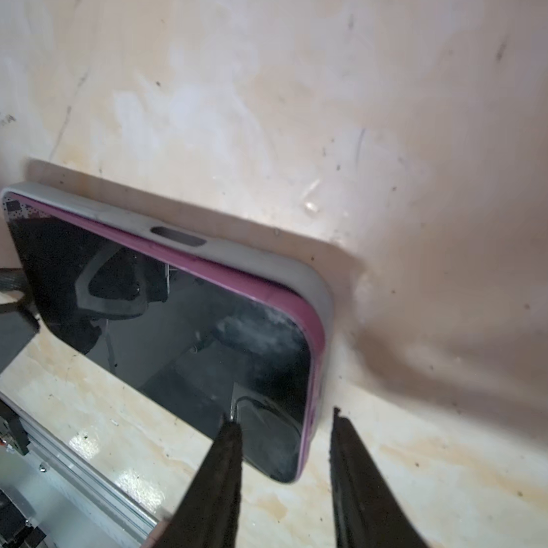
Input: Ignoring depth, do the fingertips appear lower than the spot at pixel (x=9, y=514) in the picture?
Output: No.
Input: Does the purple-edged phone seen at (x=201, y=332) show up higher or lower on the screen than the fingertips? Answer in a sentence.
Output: The purple-edged phone seen at (x=201, y=332) is higher in the photo.
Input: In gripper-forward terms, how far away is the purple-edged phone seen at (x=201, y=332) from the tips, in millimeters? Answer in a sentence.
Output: The axial distance from the jaws to the purple-edged phone seen at (x=201, y=332) is 21 mm.
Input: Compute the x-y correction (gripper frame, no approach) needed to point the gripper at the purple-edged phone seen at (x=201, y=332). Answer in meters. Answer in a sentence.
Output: To center the purple-edged phone seen at (x=201, y=332) on the tool axis, the gripper moves 0.025 m to the left and 0.022 m up.
